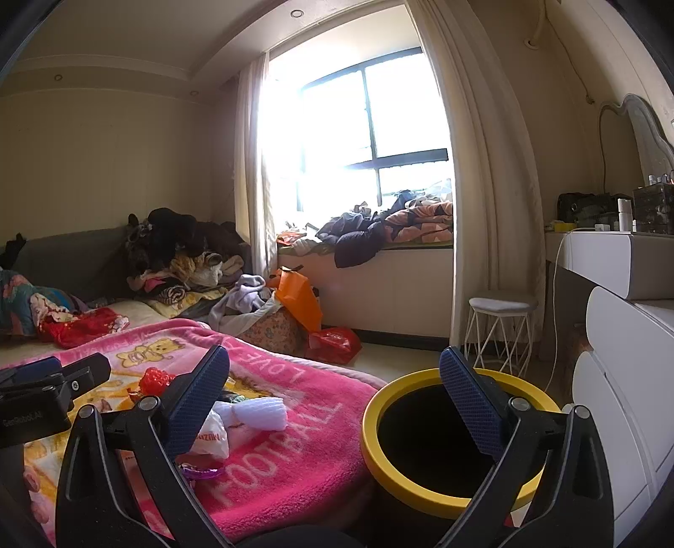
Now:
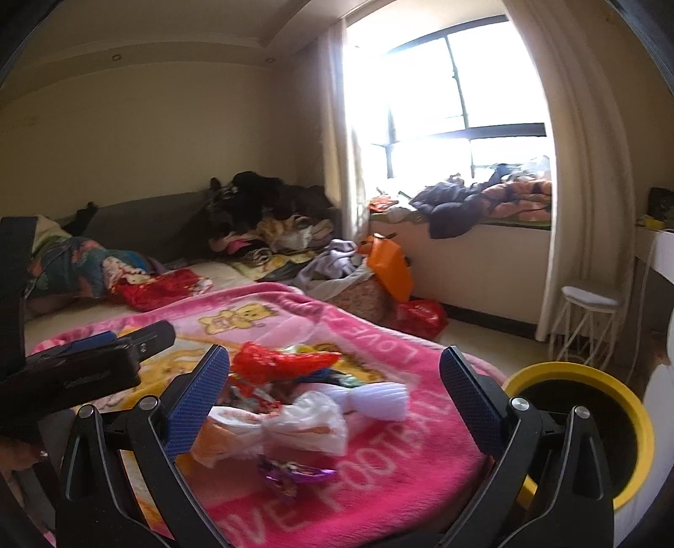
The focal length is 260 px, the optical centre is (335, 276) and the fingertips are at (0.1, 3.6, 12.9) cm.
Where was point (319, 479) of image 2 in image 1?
[207, 477]
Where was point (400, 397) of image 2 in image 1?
[277, 409]
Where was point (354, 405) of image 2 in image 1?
[239, 418]
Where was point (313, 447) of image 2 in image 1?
[202, 451]
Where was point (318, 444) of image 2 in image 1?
[207, 449]
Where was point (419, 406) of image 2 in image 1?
[302, 418]
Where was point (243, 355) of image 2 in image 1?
[146, 379]
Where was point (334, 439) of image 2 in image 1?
[219, 444]
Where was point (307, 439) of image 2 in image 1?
[197, 445]
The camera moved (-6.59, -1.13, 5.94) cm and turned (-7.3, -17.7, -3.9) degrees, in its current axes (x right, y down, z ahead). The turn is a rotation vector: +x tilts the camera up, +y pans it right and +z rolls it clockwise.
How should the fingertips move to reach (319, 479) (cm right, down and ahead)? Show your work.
Match in image 1: (207, 477)
Lens distortion: too large to triangulate
Estimated depth ~ 18.2 cm
Right of the camera ~ -1.4 cm
Down from the camera ~ 18.5 cm
Offset = (right, down, depth) - fingertips = (-1.4, 18.5, 18.2) - (0.1, 3.6, 12.9) = (-1.5, 14.9, 5.3) cm
Is that point where the fingertips would close? no
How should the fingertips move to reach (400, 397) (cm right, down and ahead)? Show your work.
Match in image 1: (277, 409)
Lens distortion: too large to triangulate
Estimated depth ~ 28.1 cm
Right of the camera ~ 7.8 cm
Down from the camera ~ 14.5 cm
Offset = (right, down, depth) - fingertips = (7.8, 14.5, 28.1) - (0.1, 3.6, 12.9) = (7.7, 10.9, 15.2) cm
Is that point where the fingertips would close? no
